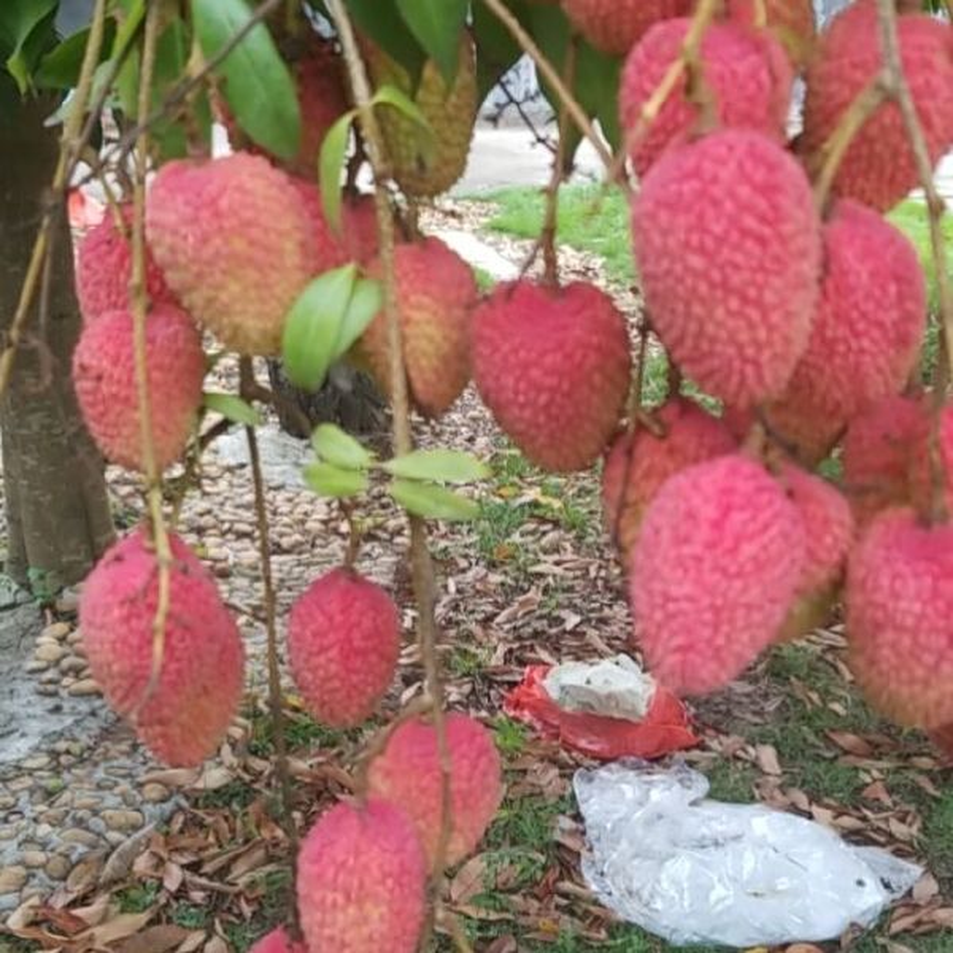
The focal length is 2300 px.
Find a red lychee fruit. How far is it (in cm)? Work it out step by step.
Position in the image: (731, 262)
Edge pixels: (718, 132), (747, 405)
Size in pixels = √((747 − 718)² + (405 − 132)²) = 275 px
True size ≈ 4.1 cm
Distance = focal length × true size / size in pixels = 2300 × 4.1 / 275 = 34.3 cm
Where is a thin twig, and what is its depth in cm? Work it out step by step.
Position in the image: (273, 671)
Edge pixels: (250, 428), (297, 937)
Size in pixels = √((297 − 250)² + (937 − 428)²) = 511 px
True size ≈ 10.4 cm
Distance = focal length × true size / size in pixels = 2300 × 10.4 / 511 = 46.8 cm
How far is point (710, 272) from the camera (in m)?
0.346
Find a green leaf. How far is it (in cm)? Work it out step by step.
Position in the image: (316, 327)
Edge pixels: (296, 385), (343, 266)
Size in pixels = √((343 − 296)² + (385 − 266)²) = 128 px
True size ≈ 2.2 cm
Distance = focal length × true size / size in pixels = 2300 × 2.2 / 128 = 39.5 cm
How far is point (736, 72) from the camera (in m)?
0.360
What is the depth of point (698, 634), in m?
0.356
